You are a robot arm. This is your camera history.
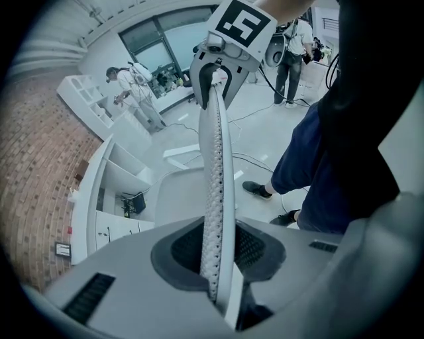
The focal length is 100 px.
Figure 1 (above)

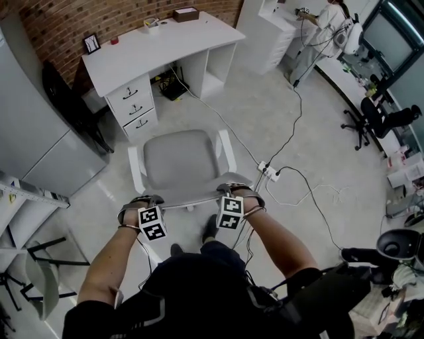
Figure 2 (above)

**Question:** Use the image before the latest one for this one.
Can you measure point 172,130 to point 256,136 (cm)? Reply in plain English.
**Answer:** distance from point 172,130 to point 256,136 is roughly 144.4cm

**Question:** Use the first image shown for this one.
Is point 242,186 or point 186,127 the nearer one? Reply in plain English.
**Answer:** Depth-wise, of point 242,186 and point 186,127, the nearer is point 242,186.

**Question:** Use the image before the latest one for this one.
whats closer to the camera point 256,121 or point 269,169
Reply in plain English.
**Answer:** Point 256,121 and point 269,169 differ in depth, and the closer of them is point 269,169.

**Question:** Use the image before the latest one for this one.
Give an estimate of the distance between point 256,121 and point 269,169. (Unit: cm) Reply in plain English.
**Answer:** The distance separating point 256,121 and point 269,169 is roughly 77.2cm.

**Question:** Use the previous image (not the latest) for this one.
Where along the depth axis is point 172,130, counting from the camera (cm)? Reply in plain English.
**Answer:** The estimated depth of point 172,130 from the camera is 173.1cm.

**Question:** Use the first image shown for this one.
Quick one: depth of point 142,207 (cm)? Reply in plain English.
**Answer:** The depth at point 142,207 is 103.1cm.

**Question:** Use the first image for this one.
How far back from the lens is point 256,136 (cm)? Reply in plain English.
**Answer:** The image puts point 256,136 at a depth of 114.6cm.

